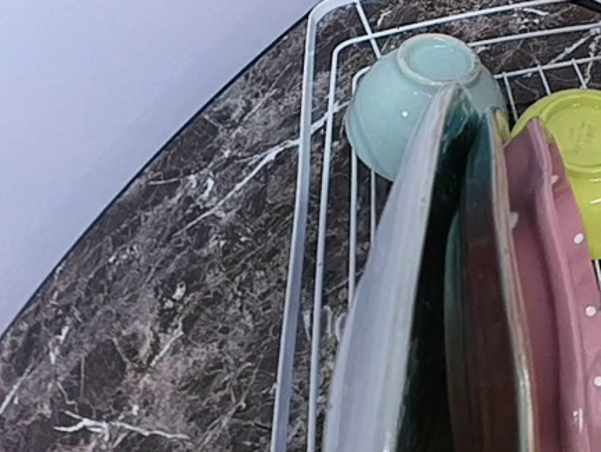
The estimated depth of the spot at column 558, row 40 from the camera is 355mm.
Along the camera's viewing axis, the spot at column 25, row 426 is 411mm out.
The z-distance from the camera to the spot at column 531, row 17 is 381mm.
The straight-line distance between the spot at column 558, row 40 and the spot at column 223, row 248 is 350mm.
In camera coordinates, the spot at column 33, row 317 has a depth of 482mm.
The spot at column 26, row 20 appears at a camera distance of 372mm.
